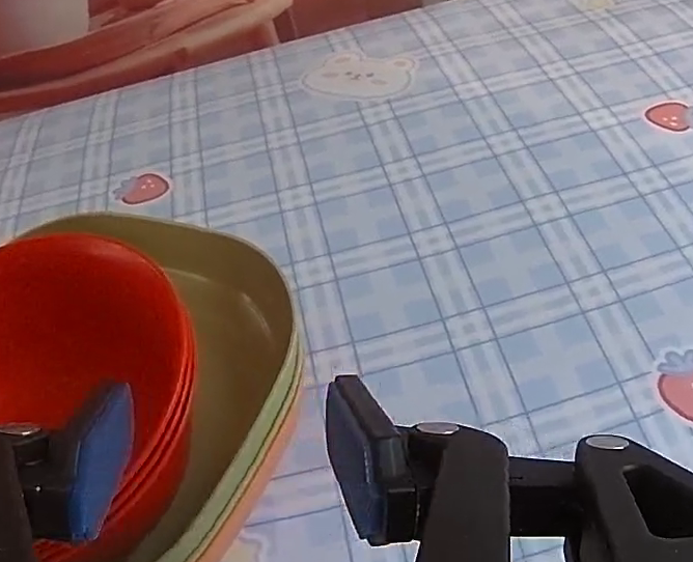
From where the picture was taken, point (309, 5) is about 65 cm away.
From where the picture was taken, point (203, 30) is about 63 cm away.
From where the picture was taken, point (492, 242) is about 33 cm away.
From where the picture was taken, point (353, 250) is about 34 cm away.
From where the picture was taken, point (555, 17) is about 46 cm away.
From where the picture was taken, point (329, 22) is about 67 cm away.
